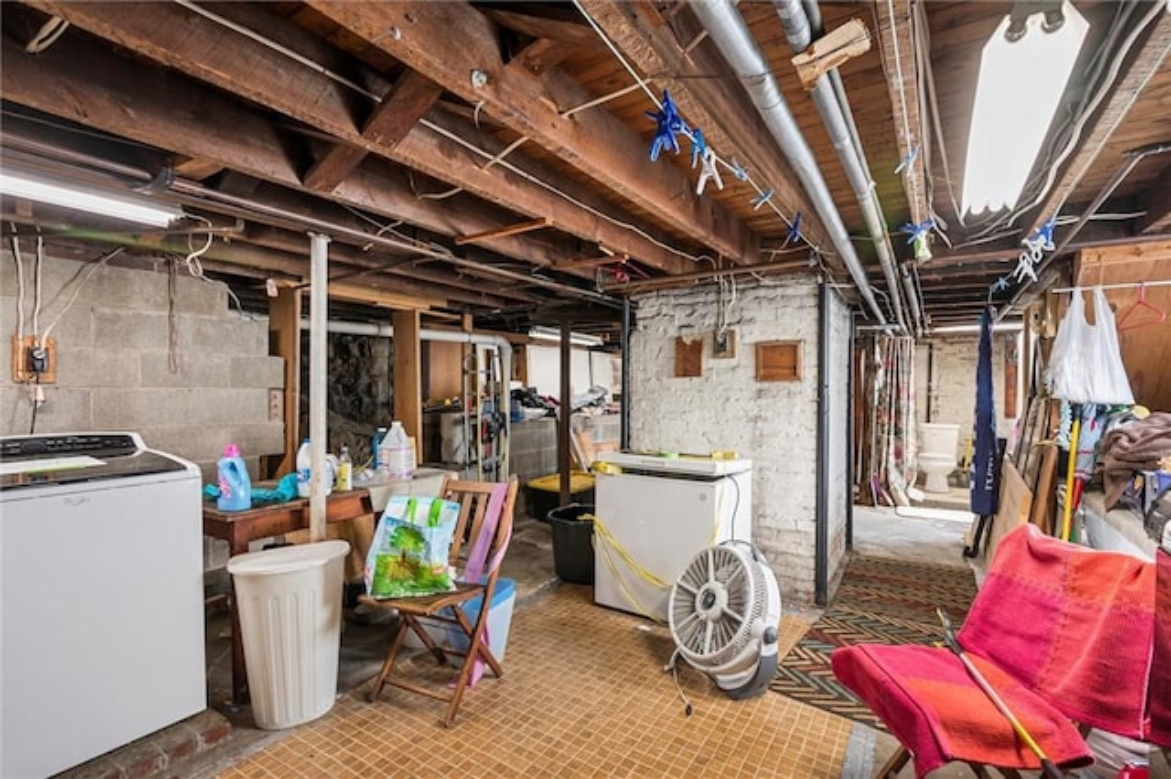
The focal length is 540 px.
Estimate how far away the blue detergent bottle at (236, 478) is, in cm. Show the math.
Edge pixels: (233, 444), (233, 512)
Actual size ≈ 30.3 cm
Size in pixels = 512 − 444 = 68 px
Distance = focal length × actual size ÷ size in pixels = 540 × 30.3 ÷ 68 = 240.6 cm
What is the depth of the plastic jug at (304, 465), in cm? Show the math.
Edge pixels: (304, 439), (305, 497)
Actual size ≈ 29.4 cm
Size in pixels = √((305 − 304)² + (497 − 439)²) = 58 px
Distance = focal length × actual size ÷ size in pixels = 540 × 29.4 ÷ 58 = 273.7 cm
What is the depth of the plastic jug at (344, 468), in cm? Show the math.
Edge pixels: (344, 444), (344, 491)
Actual size ≈ 23.8 cm
Size in pixels = 491 − 444 = 47 px
Distance = focal length × actual size ÷ size in pixels = 540 × 23.8 ÷ 47 = 273.4 cm
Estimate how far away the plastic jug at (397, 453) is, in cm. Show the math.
Edge pixels: (398, 420), (397, 478)
Actual size ≈ 34.6 cm
Size in pixels = √((398 − 397)² + (478 − 420)²) = 58 px
Distance = focal length × actual size ÷ size in pixels = 540 × 34.6 ÷ 58 = 322.1 cm
